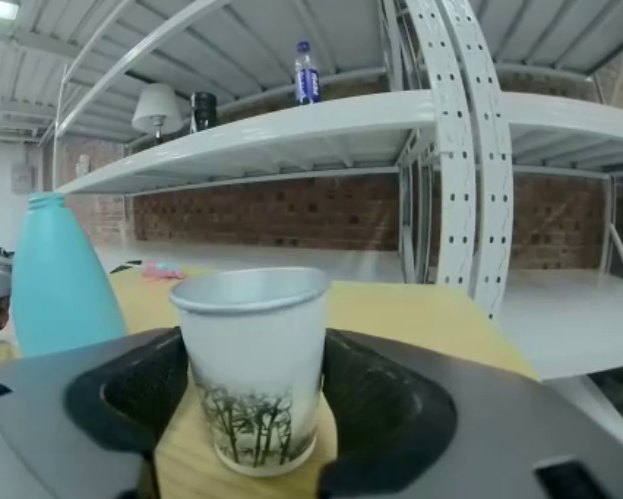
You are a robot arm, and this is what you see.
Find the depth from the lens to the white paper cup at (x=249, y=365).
About 0.069 m
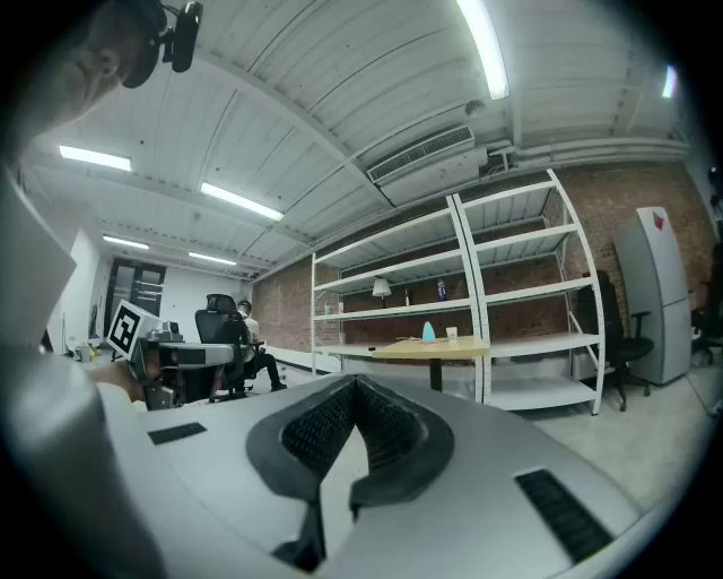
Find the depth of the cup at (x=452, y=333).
About 0.991 m
